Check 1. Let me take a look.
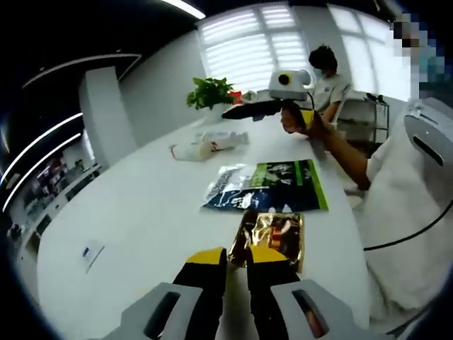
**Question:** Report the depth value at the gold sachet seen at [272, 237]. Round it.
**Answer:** roughly 13 centimeters

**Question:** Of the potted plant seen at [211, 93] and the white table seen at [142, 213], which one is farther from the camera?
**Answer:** the potted plant

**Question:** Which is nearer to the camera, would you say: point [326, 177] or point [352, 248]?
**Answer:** point [352, 248]

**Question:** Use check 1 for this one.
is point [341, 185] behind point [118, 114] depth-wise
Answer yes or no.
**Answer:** no

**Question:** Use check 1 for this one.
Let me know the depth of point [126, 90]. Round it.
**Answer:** roughly 251 centimeters

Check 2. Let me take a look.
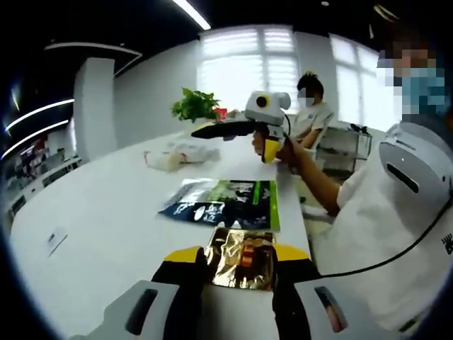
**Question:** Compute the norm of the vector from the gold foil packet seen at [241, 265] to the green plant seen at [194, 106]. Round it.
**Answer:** roughly 105 centimeters

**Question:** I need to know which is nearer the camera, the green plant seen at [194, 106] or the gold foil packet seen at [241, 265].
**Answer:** the gold foil packet

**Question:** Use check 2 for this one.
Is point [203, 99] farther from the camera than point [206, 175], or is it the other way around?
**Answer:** point [203, 99]

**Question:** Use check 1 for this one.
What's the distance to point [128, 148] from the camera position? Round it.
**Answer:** roughly 239 centimeters

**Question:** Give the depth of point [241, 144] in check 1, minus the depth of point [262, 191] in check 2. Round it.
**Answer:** 16 centimeters

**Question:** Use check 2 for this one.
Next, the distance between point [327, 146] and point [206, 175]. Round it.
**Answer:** roughly 239 centimeters

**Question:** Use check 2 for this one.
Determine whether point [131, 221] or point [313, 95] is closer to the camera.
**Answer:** point [131, 221]

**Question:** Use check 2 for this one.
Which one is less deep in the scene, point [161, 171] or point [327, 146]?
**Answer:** point [161, 171]

